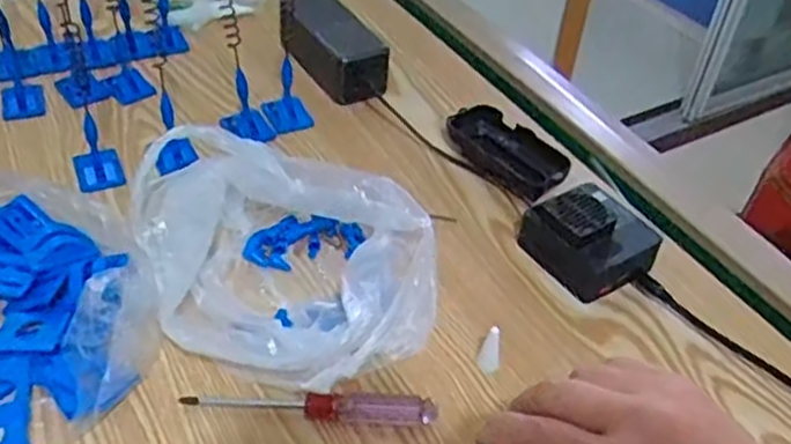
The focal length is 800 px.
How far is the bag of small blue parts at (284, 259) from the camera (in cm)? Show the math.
Opposite edges: (134, 238), (435, 238)
Actual size parallel to the image plane ≈ 20.2 cm
Apparent size = 435 − 134 = 301 px
Distance from the camera = focal length × actual size / apparent size = 800 × 20.2 / 301 = 53.7 cm
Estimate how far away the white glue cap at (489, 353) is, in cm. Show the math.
Opposite edges: (491, 327), (490, 374)
Actual size parallel to the image plane ≈ 3.0 cm
Apparent size = √((491 − 490)² + (374 − 327)²) = 47 px
Distance from the camera = focal length × actual size / apparent size = 800 × 3.0 / 47 = 51.1 cm
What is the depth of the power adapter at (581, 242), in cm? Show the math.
Opposite edges: (544, 200), (633, 279)
Actual size parallel to the image plane ≈ 8.7 cm
Apparent size = √((633 − 544)² + (279 − 200)²) = 119 px
Distance from the camera = focal length × actual size / apparent size = 800 × 8.7 / 119 = 58.5 cm
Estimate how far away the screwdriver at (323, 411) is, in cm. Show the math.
Opposite edges: (184, 404), (437, 406)
Actual size parallel to the image plane ≈ 14.9 cm
Apparent size = √((437 − 184)² + (406 − 404)²) = 253 px
Distance from the camera = focal length × actual size / apparent size = 800 × 14.9 / 253 = 47.1 cm
